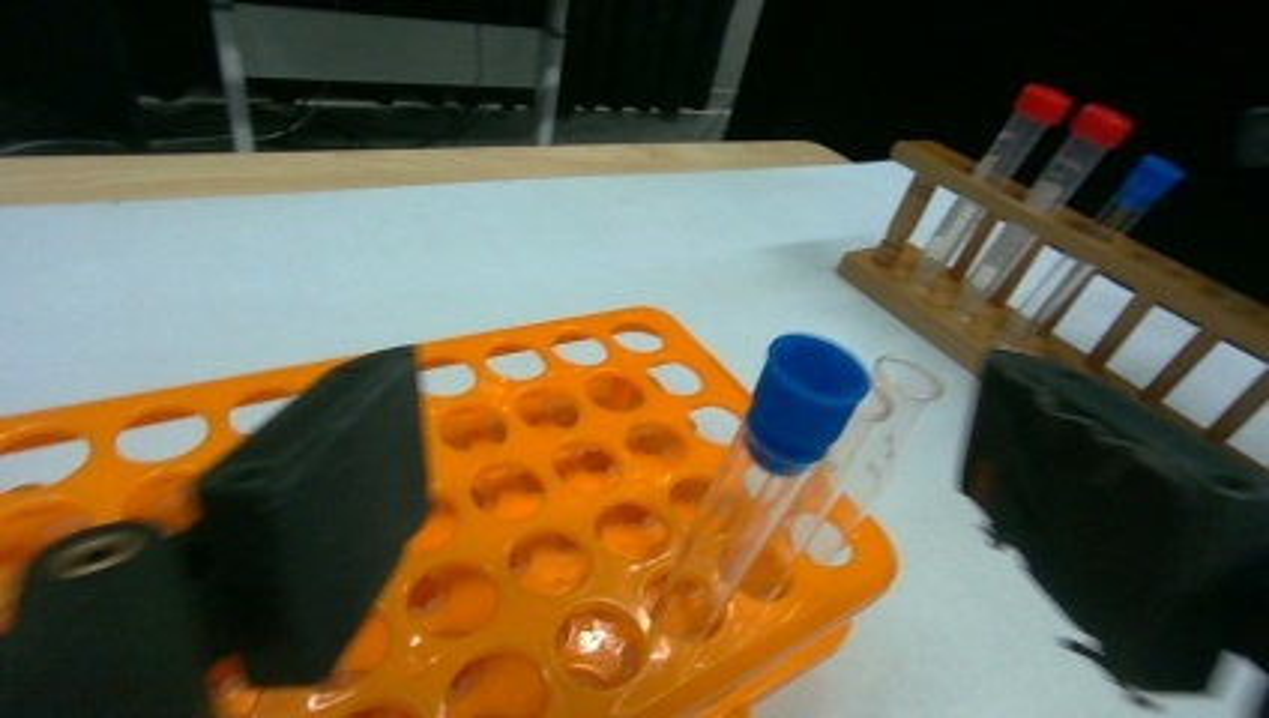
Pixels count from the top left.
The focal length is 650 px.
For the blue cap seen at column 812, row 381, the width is 0.6 inches.
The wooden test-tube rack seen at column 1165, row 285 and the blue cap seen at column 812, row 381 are 10.2 inches apart.
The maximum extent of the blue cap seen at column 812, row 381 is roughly 0.9 inches.
